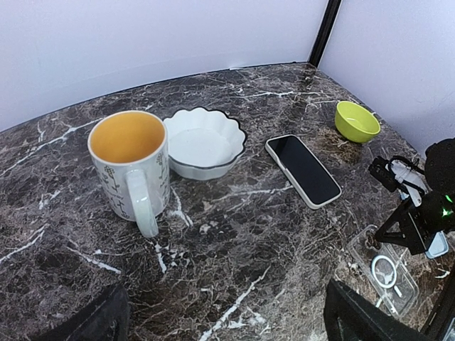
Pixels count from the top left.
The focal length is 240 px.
- If the gripper moved sideways into the flowered mug, which side of the gripper, right or left, would lead into the contact, as the camera sees it?
= left
- In a mirrored copy of this image, which would be further left, the flowered mug or the pale-edged phone?
= the pale-edged phone
- Is the statement 'the pale-edged phone is to the left of the gripper, as the camera sees it' true or false?
= false
